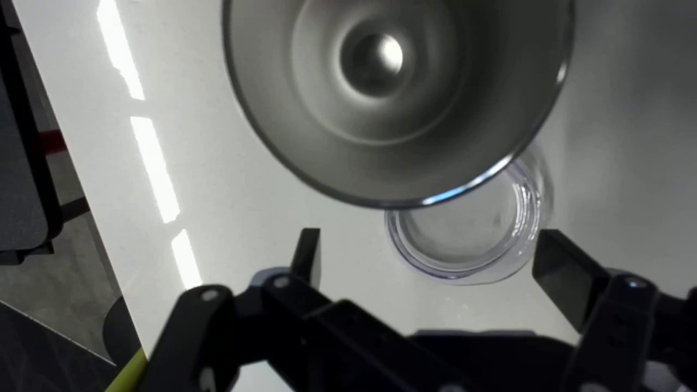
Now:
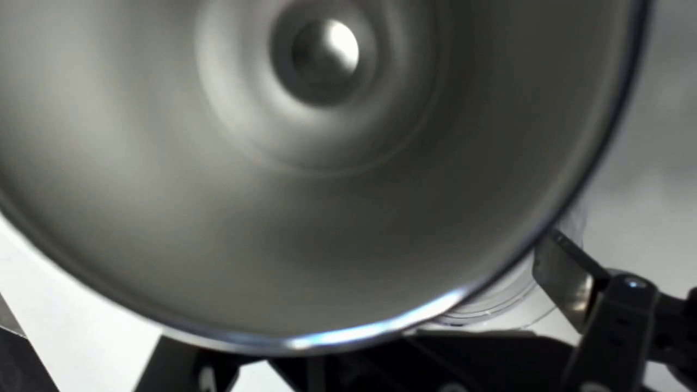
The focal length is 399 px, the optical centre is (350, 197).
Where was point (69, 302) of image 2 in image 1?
[151, 241]
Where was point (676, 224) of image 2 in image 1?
[639, 208]
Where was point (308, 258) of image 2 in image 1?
[375, 175]
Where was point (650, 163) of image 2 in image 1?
[619, 157]
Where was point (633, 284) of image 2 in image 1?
on the gripper
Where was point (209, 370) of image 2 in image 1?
on the gripper
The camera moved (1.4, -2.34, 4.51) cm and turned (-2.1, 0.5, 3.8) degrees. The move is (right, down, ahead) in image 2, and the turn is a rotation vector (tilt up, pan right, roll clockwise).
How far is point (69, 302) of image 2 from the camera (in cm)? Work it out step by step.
Same point in image 1: (151, 241)
Lens distortion: small
Without the rotation = (151, 241) rotated by (2.1, -0.5, -3.8) degrees = (150, 240)
Parallax in x = 150 - 69 = 81 px
Pixels from centre = 150 - 350 = -200 px
Depth = (focal length · move right - pixels from centre · move ahead) / parallax = (399 · 1.4 - (-200) · 4.51) / 81 = (558.6 - (-902)) / 81 = 1460.6 / 81 = 18.0 cm
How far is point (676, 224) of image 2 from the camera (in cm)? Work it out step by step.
Same point in image 1: (639, 208)
Lens distortion: small
Without the rotation = (639, 208) rotated by (2.1, -0.5, -3.8) degrees = (633, 174)
Parallax in y = 174 - 224 = -50 px
Pixels from centre = 174 - 197 = -23 px
Depth = (focal length · move down - pixels from centre · move ahead) / parallax = (399 · (-2.34) - (-23) · 4.51) / (-50) = (-933.66 - (-103.73)) / (-50) = -829.93 / (-50) = 16.6 cm
